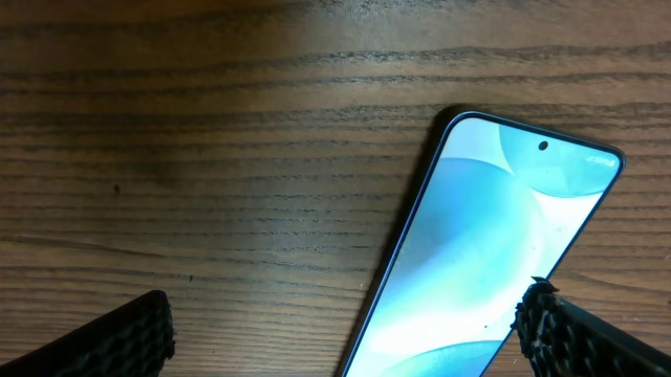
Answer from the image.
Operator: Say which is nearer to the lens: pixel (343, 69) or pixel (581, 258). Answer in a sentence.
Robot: Pixel (343, 69) sits closer.
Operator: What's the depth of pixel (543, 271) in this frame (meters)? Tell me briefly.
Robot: Somewhere near 0.146 metres.
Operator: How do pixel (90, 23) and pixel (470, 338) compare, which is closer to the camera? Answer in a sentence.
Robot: Pixel (90, 23) is in front.
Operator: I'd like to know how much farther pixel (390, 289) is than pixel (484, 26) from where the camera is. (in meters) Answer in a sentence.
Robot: Pixel (390, 289) is farther by 0.037 metres.
